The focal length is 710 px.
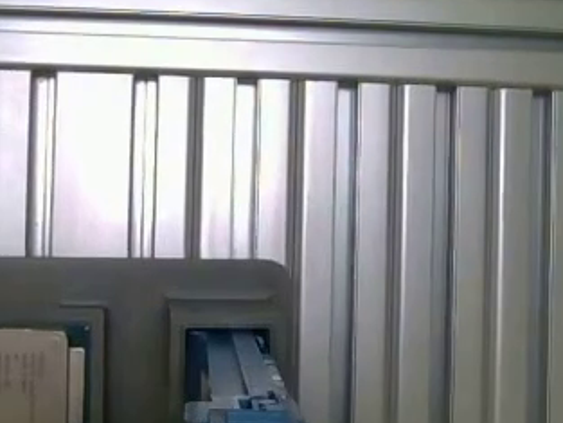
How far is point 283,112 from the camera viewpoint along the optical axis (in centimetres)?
28.0

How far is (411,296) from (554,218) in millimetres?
67

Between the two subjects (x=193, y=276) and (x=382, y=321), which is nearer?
(x=193, y=276)

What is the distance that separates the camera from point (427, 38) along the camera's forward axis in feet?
0.96

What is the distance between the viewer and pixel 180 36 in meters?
0.27

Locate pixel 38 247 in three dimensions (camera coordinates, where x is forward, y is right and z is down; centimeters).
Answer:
(26.2, -9.3, 1.4)

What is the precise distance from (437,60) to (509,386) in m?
0.13

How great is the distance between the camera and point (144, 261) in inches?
10.32

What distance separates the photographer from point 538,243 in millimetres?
299

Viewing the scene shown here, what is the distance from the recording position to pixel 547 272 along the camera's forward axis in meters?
0.30

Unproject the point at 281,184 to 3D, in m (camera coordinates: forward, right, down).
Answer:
(0.279, -0.001, -0.011)

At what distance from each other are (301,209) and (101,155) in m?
0.08

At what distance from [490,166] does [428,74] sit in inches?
1.75

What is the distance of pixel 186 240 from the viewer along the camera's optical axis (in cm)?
27.2

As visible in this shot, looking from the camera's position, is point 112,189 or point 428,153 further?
point 428,153

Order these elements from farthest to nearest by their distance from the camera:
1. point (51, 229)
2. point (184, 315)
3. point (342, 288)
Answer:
point (342, 288)
point (51, 229)
point (184, 315)

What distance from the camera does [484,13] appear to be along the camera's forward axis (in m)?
0.29
